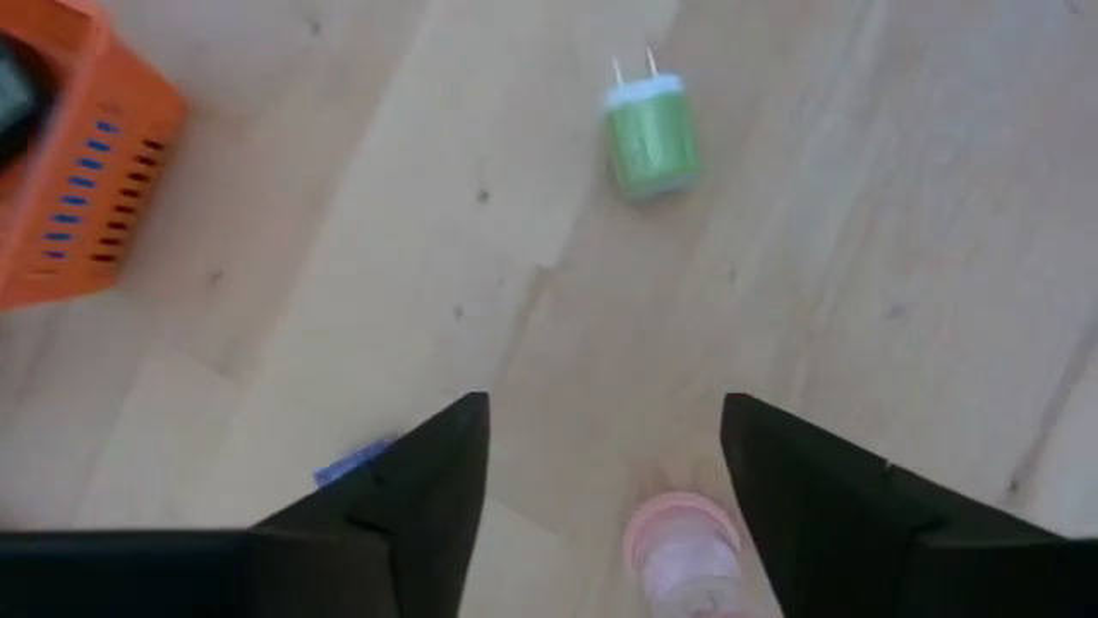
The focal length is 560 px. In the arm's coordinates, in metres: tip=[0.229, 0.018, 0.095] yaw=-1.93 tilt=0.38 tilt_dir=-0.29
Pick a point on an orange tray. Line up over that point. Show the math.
Orange tray: pixel (78, 186)
Spot straight below the gripper: (588, 372)
Error right in the picture ≈ -0.178 m
Error up in the picture ≈ 0.067 m
Picture right, in the arm's axes = (cos(yaw), sin(yaw)) = (cos(-1.93), sin(-1.93)) = (-0.352, -0.936)
Picture up, in the arm's axes = (-sin(yaw), cos(yaw)) = (0.936, -0.352)
Move = error right * picture right + error up * picture up = -0.178 * (-0.352, -0.936) + 0.067 * (0.936, -0.352) = (0.125, 0.143) m
Goal = tip + move = (0.229, 0.018) + (0.125, 0.143) = (0.354, 0.161) m
Distance to move = sqrt(0.125^2 + 0.143^2) = 0.190 m
Already lined up (within 0.02 m)? 0.190 >= 0.02, so no
